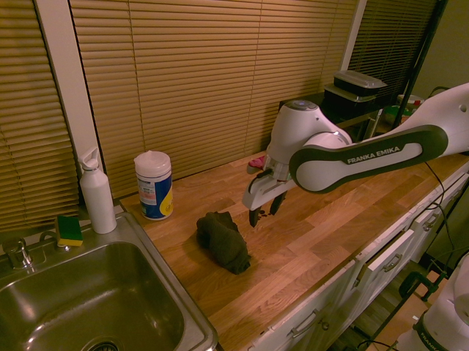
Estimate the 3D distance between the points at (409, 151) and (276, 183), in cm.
31.0
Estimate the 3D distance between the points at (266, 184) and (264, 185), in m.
0.005
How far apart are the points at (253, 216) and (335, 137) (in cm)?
29.6
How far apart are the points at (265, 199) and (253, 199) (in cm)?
5.2
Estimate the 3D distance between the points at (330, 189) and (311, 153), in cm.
7.8
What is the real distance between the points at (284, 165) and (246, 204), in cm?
13.0
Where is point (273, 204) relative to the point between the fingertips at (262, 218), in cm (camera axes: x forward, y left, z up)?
0.9, -3.2, 3.8
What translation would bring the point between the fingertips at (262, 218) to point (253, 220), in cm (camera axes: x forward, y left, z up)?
-5.0, 2.8, 0.2
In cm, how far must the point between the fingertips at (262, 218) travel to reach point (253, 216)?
6.7
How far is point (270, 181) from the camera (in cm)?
68.5
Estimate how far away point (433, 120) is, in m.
0.462
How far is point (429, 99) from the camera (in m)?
0.499
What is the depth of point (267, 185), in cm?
68.2
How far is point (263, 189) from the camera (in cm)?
67.9
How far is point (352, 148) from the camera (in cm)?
50.8
